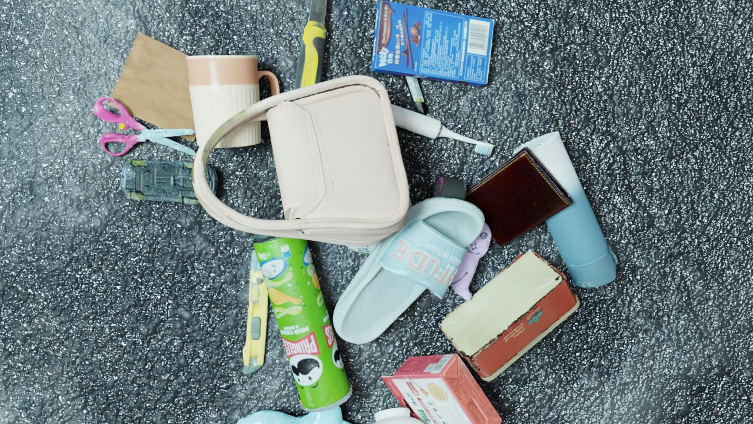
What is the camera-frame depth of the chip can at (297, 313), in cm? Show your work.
Opposite edges: (278, 237), (329, 407)
Real span parallel to the image plane ≈ 23.3 cm
Apparent span = √((329 − 278)² + (407 − 237)²) = 177 px
Focal length ≈ 540 px
Depth = focal length × real span ÷ apparent span = 540 × 23.3 ÷ 177 = 71.1 cm
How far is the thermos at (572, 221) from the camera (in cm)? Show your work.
Opposite edges: (533, 138), (601, 285)
Real span parallel to the image plane ≈ 22.0 cm
Apparent span = √((601 − 533)² + (285 − 138)²) = 162 px
Depth = focal length × real span ÷ apparent span = 540 × 22.0 ÷ 162 = 73.3 cm
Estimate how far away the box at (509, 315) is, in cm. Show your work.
Opposite edges: (461, 355), (560, 271)
Real span parallel to the image plane ≈ 17.3 cm
Apparent span = √((560 − 461)² + (355 − 271)²) = 130 px
Depth = focal length × real span ÷ apparent span = 540 × 17.3 ÷ 130 = 71.9 cm
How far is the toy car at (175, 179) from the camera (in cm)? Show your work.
Opposite edges: (121, 177), (218, 185)
Real span parallel to the image plane ≈ 12.5 cm
Apparent span = √((218 − 121)² + (185 − 177)²) = 97 px
Depth = focal length × real span ÷ apparent span = 540 × 12.5 ÷ 97 = 69.6 cm
